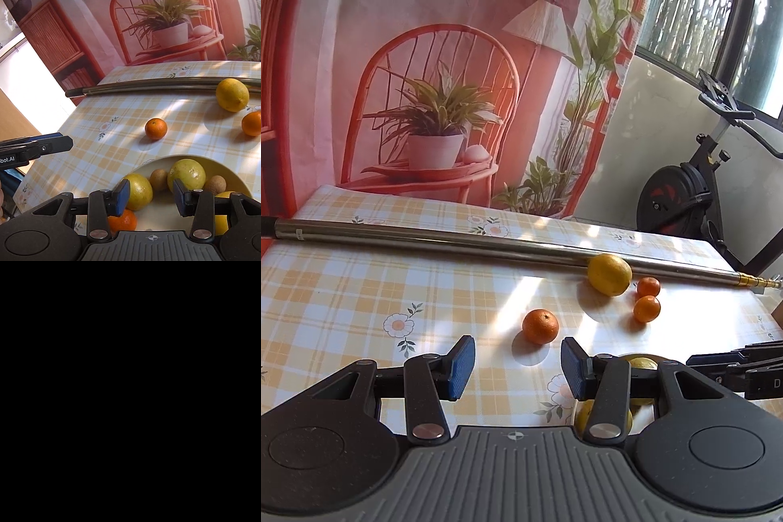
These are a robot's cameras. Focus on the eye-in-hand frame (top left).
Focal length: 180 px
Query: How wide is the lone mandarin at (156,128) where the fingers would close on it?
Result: ~38 mm
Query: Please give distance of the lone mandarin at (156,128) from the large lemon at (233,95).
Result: ~135 mm
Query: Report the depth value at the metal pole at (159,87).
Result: ~388 mm
